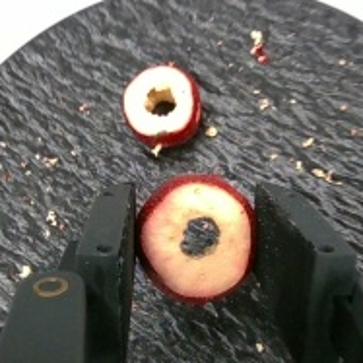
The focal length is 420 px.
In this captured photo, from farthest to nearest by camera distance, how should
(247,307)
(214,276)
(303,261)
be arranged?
1. (247,307)
2. (214,276)
3. (303,261)

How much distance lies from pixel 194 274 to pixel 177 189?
21 millimetres

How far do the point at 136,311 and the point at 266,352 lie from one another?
0.05m

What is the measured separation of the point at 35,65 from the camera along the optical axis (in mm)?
173

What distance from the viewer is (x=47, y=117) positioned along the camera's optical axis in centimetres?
17.3

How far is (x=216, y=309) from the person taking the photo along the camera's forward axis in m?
0.15

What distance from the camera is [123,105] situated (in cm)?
17.0

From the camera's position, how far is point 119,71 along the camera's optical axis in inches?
6.78

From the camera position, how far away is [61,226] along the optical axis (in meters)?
0.17

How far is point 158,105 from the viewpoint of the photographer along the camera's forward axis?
0.16 m

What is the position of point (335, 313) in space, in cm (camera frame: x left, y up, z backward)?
(-2.6, -2.3, -7.3)

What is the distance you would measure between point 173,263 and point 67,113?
0.315 ft

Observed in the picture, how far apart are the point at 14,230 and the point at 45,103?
5.3 cm

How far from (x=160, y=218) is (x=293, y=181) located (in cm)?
6.8

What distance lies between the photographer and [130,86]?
155mm

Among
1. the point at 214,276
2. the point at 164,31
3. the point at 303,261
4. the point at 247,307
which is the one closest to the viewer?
the point at 303,261

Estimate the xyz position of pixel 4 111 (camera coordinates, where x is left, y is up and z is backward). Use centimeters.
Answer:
(7.4, 2.9, -17.2)

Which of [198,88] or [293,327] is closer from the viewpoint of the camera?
[293,327]

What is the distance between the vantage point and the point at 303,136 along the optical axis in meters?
0.15

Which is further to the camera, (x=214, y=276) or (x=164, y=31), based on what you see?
(x=164, y=31)

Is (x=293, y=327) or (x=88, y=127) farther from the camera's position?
(x=88, y=127)

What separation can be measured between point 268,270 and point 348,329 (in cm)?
2.6

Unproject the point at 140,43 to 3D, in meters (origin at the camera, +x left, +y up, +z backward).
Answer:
(0.017, 0.056, -0.171)
